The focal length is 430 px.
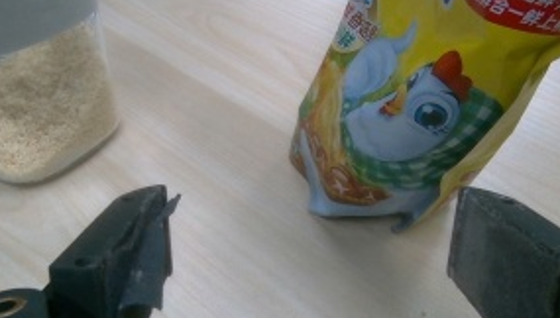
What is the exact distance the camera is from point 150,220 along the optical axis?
0.09 m

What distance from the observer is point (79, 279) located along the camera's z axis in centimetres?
6.4

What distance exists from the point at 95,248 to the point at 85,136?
155 mm

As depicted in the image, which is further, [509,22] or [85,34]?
[85,34]

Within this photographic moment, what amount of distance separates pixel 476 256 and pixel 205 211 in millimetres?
135

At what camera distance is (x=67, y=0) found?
0.542 ft

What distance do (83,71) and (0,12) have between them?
0.05 metres

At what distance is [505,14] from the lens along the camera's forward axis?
10.6cm

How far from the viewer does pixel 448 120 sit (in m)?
0.13

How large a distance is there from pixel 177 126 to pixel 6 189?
0.09 m

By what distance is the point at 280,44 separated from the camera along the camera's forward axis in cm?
32.0

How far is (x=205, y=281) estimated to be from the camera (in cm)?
17.5

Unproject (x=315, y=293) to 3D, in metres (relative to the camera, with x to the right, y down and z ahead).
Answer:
(0.015, 0.057, 0.177)

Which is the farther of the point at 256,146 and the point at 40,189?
the point at 256,146

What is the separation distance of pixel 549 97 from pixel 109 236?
1.066ft

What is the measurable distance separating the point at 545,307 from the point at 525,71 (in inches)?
2.69

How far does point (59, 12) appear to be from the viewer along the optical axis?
164 millimetres

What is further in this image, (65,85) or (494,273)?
(65,85)

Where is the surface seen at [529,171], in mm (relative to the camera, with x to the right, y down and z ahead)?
(143, 8, 247)

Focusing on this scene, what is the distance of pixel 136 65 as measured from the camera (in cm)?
28.2

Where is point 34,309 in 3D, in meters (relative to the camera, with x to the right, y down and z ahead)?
(-0.036, 0.022, 0.060)

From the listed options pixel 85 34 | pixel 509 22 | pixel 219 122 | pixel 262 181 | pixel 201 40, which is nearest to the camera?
pixel 509 22

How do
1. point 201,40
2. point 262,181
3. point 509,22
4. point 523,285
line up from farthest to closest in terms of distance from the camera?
point 201,40 > point 262,181 > point 509,22 > point 523,285
